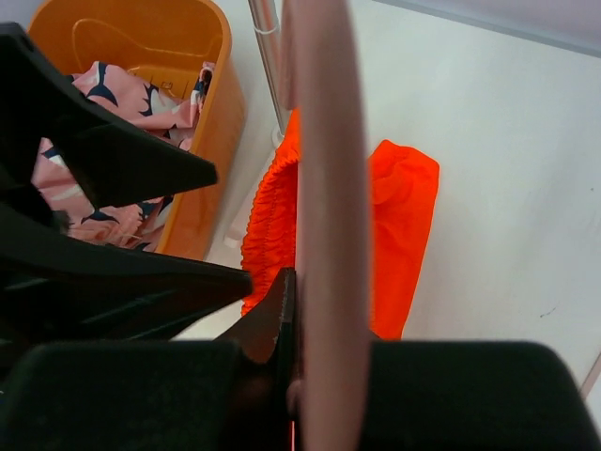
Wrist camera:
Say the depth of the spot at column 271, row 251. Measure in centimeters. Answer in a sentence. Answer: The distance from the camera to the spot at column 271, row 251 is 19.7 centimeters.
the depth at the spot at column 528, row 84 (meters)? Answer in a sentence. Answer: Seen from the camera, the spot at column 528, row 84 lies at a depth of 0.561 meters.
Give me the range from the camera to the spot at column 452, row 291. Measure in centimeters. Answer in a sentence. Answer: Looking through the camera, the spot at column 452, row 291 is about 50.2 centimeters away.
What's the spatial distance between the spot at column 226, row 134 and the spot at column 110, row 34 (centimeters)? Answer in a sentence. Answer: The spot at column 226, row 134 and the spot at column 110, row 34 sit about 24.6 centimeters from each other.
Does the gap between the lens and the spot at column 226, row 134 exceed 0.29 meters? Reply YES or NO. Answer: YES
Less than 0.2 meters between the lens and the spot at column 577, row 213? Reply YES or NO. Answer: NO
